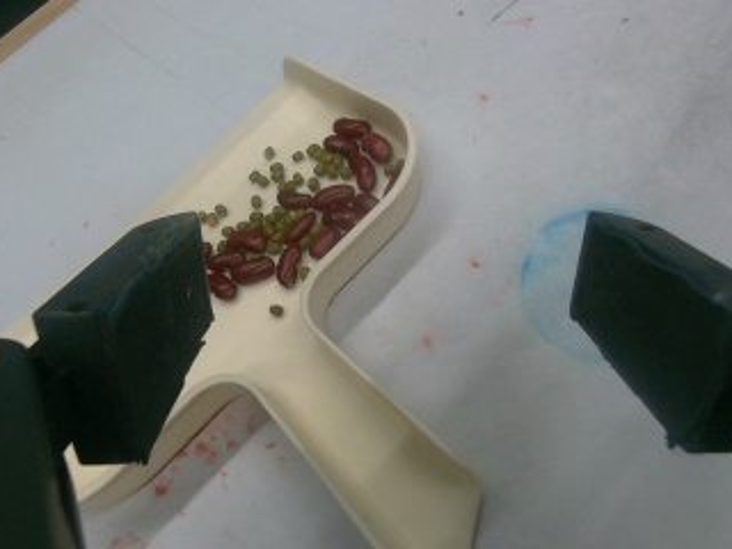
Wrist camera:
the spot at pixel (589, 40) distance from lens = 19cm
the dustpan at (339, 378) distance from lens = 15cm
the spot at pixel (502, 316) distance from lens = 15cm
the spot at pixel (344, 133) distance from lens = 19cm
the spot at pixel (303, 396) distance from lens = 15cm
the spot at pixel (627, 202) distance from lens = 15cm
